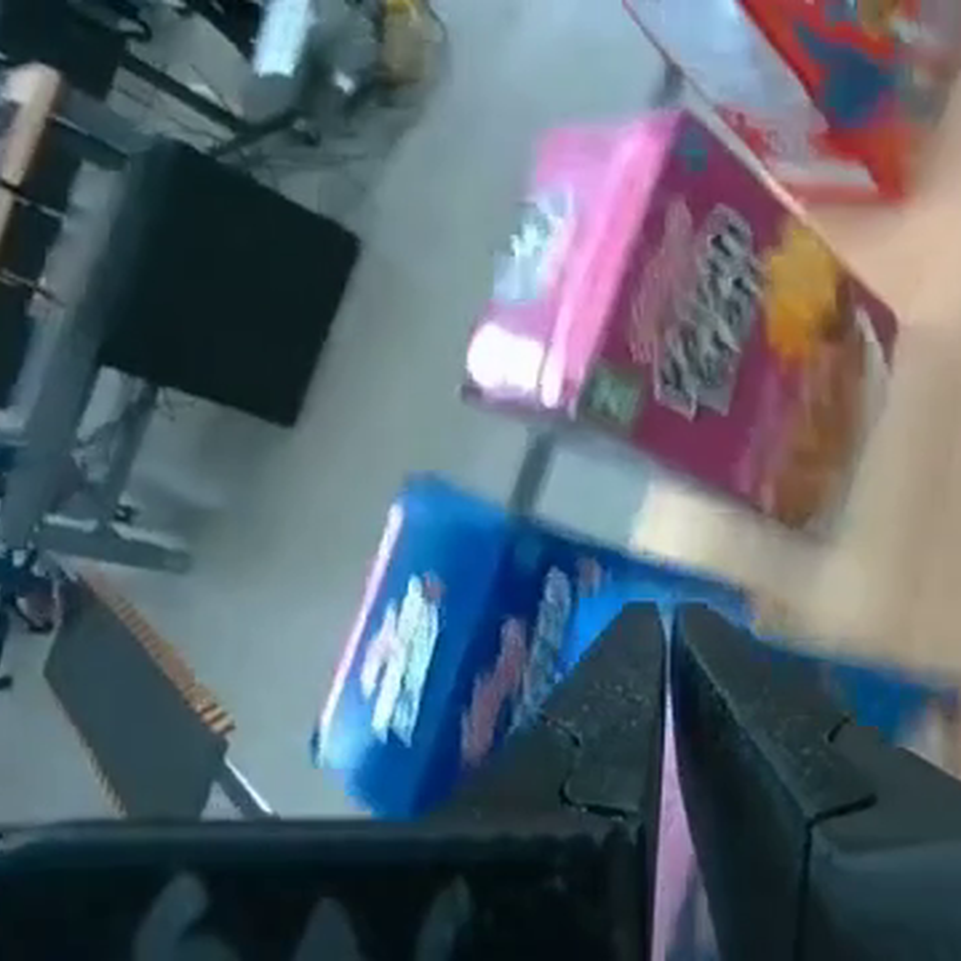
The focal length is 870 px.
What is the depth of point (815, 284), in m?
0.233
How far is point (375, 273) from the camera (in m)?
2.302
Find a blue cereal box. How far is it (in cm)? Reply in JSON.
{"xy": [500, 591], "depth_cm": 18.6}
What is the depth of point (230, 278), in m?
2.170
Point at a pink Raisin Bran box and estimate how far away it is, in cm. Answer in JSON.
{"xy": [682, 329], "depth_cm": 19.9}
